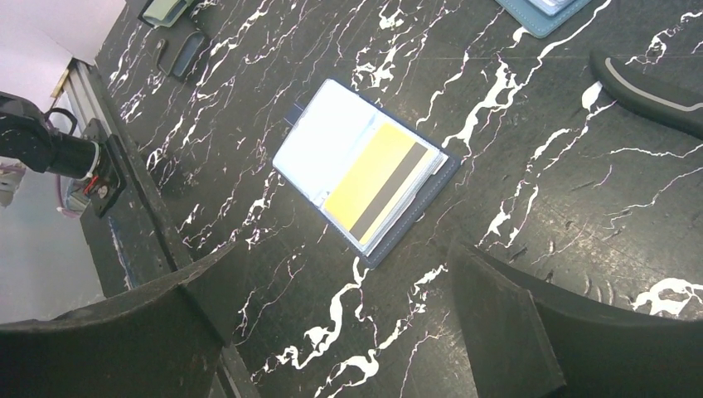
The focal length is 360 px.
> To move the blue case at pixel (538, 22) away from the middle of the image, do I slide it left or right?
right
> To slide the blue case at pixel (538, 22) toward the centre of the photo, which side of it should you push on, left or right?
right
